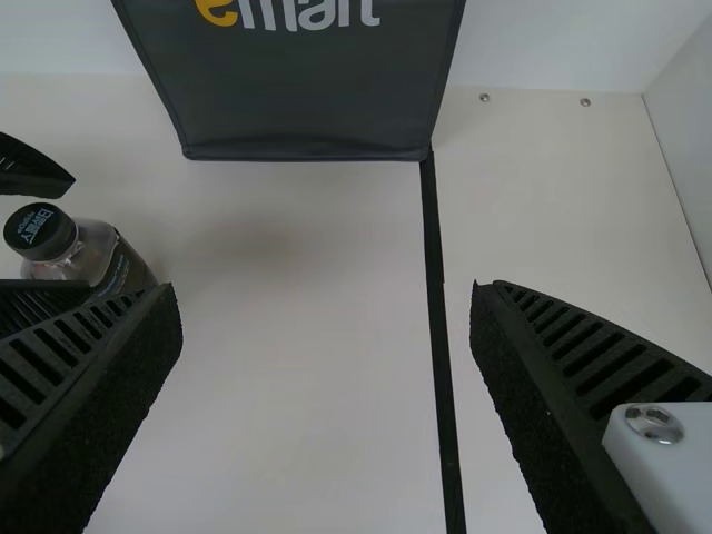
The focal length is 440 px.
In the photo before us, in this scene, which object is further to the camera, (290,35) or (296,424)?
(296,424)

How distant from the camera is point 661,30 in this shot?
52.0 cm

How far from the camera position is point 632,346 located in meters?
0.081

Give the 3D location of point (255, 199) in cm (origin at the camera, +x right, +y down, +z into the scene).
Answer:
(-11.7, -7.7, 50.4)

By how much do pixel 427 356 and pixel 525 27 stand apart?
15.97 inches

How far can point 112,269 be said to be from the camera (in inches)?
13.62

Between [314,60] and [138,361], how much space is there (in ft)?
1.199

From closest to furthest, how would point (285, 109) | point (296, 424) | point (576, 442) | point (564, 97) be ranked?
point (576, 442)
point (296, 424)
point (285, 109)
point (564, 97)

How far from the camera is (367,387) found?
42.1 centimetres

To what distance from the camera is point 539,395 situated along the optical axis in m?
0.076

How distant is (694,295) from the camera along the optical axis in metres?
0.479

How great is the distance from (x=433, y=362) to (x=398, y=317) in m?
0.056

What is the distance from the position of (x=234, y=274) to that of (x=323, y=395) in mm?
158

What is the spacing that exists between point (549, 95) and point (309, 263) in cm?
41.0

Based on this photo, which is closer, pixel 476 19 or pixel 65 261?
pixel 65 261

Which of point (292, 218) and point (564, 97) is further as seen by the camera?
point (564, 97)

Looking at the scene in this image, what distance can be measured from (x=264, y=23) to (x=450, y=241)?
11.18 inches

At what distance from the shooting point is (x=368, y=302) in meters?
0.457

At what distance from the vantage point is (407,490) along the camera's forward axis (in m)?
0.385

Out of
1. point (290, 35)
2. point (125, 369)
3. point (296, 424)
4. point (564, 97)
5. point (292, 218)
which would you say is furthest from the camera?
point (564, 97)

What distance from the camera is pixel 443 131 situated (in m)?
0.559

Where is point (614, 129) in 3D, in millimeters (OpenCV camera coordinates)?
(343, -182, 576)

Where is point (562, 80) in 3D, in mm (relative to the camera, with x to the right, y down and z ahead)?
(279, -252, 587)
